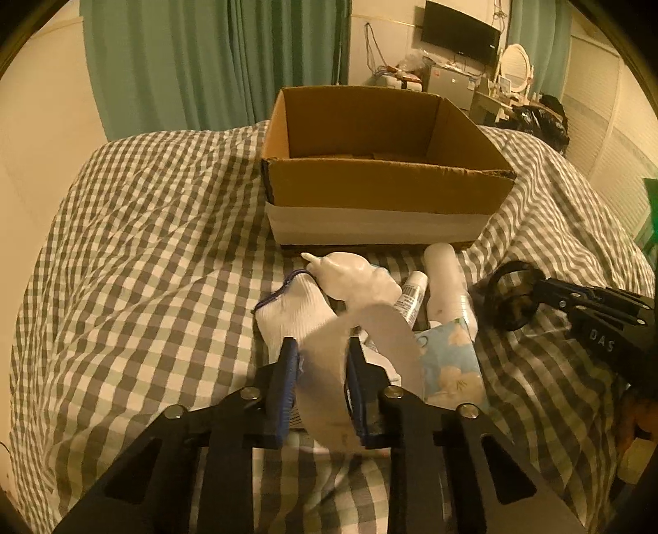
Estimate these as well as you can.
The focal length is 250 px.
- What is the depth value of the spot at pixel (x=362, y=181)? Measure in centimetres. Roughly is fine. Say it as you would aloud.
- fifteen centimetres
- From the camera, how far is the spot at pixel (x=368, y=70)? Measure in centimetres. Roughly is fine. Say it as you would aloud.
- one hundred thirty-three centimetres
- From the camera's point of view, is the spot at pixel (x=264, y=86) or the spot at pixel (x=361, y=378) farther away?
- the spot at pixel (x=264, y=86)
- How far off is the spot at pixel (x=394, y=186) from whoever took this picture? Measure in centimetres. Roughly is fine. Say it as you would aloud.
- fifteen centimetres
